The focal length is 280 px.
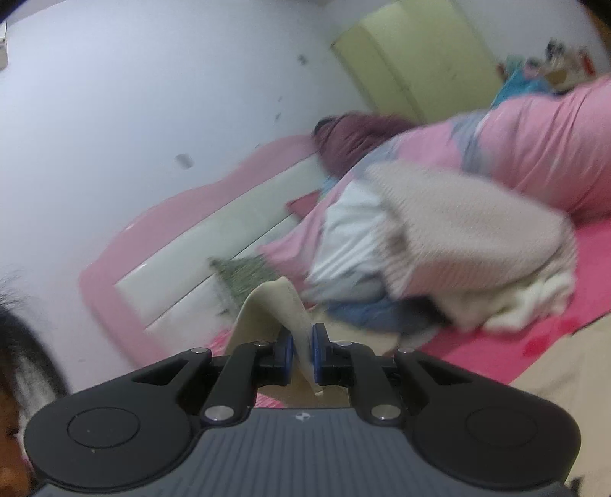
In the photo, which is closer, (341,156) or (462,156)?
(462,156)

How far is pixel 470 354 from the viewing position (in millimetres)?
433

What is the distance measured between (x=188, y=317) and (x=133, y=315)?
21.1 cm

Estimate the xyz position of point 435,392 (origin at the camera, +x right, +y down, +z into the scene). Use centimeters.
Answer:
(3.3, 3.2, 6.1)

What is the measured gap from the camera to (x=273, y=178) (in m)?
1.306

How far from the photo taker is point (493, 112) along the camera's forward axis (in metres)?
0.484

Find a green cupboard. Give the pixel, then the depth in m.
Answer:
[412, 53], 1.491 m

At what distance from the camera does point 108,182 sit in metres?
0.895

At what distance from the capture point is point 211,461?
0.043 metres

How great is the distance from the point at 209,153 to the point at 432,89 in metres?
1.560

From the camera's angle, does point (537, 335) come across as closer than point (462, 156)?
Yes

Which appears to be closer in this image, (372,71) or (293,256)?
(293,256)

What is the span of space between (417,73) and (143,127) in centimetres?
176.2

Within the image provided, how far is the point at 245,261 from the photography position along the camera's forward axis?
39.38 inches

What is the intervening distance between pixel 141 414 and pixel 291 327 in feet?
0.232

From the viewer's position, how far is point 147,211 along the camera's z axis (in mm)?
979

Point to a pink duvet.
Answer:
(542, 145)

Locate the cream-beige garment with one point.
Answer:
[275,306]

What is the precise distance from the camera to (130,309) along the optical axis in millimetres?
890

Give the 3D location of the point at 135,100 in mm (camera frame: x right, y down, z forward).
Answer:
(-760, -736, 970)
